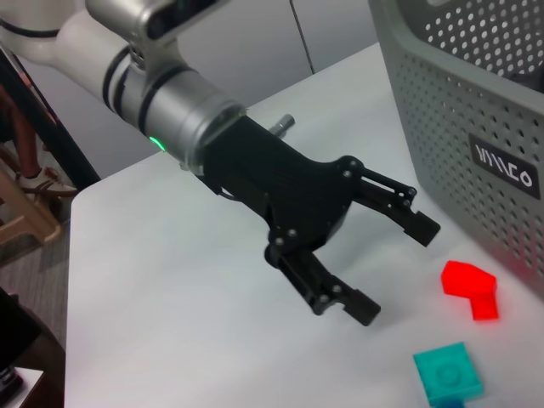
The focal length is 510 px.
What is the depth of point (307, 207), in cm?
31.1
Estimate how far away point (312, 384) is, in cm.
34.7
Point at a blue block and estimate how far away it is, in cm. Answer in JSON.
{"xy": [450, 378], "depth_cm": 30.6}
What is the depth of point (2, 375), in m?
0.736
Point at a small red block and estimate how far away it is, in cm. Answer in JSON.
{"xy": [463, 280], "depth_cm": 35.1}
